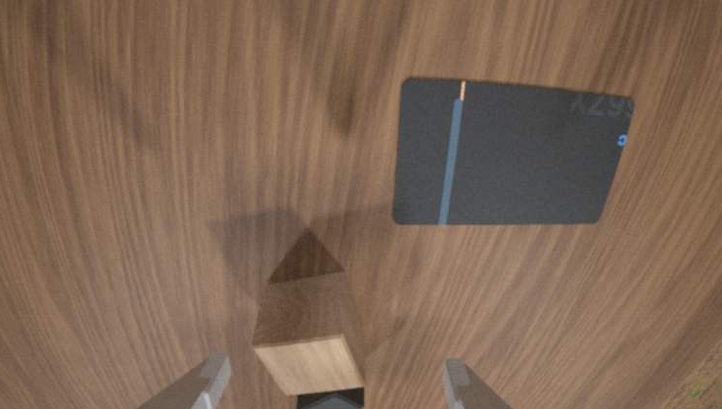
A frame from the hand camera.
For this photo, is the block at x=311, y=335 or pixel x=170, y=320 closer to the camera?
The block at x=311, y=335
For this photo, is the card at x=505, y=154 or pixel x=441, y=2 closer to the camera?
Pixel x=441, y=2
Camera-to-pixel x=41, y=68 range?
115 mm
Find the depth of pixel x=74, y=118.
126 mm
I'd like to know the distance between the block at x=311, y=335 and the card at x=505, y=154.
91 mm
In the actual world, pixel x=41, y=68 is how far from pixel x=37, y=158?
39 mm
